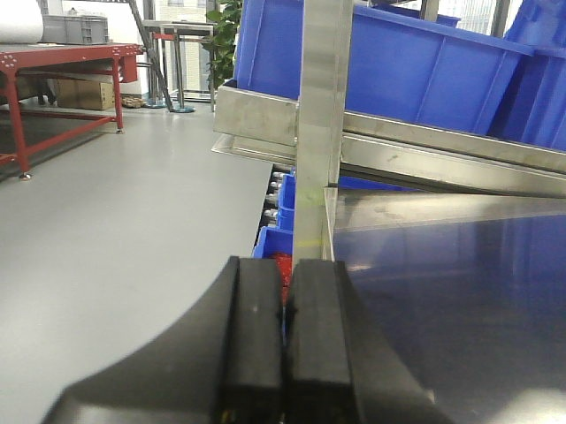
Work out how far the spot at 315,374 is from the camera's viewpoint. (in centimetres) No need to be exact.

Estimated at 8 centimetres.

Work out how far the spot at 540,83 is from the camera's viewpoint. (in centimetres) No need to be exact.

Estimated at 69 centimetres.

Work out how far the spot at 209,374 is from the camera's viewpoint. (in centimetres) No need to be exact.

Estimated at 7 centimetres.

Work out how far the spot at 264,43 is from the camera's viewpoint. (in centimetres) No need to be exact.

Estimated at 69 centimetres.

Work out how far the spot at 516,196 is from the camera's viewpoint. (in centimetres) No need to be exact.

Estimated at 66 centimetres.

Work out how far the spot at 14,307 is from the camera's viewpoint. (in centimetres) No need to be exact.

Estimated at 151 centimetres.

